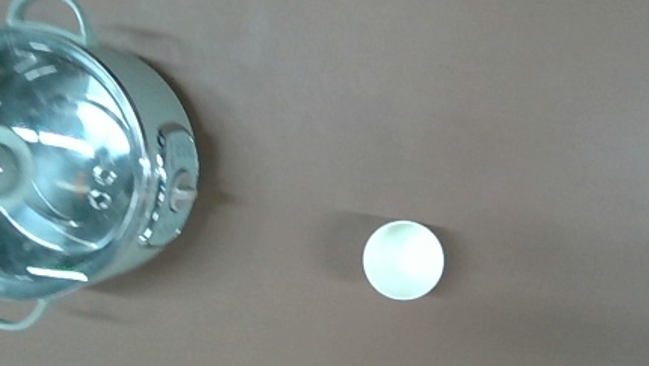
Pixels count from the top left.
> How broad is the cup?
around 3.0 in
